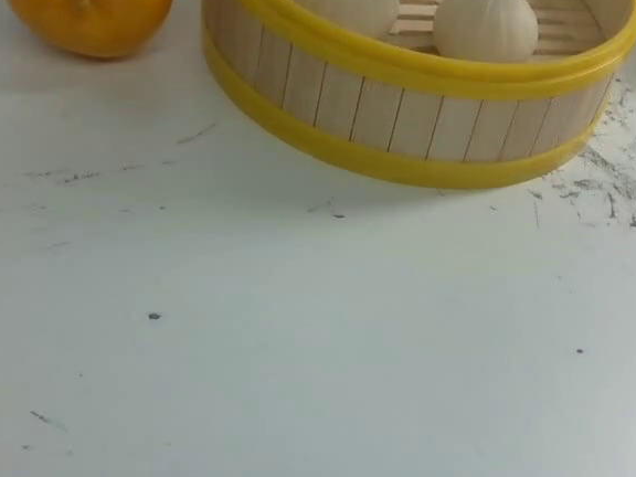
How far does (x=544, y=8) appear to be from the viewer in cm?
56.7

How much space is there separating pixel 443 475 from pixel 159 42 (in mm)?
282

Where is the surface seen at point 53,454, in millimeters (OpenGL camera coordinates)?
(-90, -74, -340)

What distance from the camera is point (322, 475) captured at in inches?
13.78

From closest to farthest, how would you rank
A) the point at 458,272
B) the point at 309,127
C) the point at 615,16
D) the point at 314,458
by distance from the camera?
the point at 314,458
the point at 458,272
the point at 309,127
the point at 615,16

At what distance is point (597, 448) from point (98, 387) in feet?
0.627

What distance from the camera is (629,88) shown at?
0.572 metres

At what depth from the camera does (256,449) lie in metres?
0.354

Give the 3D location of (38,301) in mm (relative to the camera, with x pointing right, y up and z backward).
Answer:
(-108, -25, -388)

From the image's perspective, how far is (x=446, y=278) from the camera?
0.435 meters

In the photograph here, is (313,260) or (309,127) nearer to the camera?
(313,260)

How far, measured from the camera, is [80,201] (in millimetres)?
432

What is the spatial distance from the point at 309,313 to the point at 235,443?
0.237 feet

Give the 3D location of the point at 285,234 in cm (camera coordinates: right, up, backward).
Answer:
(-1.4, 0.2, -43.8)

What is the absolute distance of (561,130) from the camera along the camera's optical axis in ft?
1.593

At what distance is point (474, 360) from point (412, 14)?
214 mm

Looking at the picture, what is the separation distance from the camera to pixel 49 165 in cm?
44.6

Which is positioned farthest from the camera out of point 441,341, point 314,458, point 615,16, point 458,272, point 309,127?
point 615,16

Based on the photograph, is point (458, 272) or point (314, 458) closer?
point (314, 458)

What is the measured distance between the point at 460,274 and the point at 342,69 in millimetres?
105

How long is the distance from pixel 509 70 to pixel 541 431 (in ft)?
0.529

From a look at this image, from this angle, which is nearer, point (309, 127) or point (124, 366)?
point (124, 366)

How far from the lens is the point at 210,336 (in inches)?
15.32
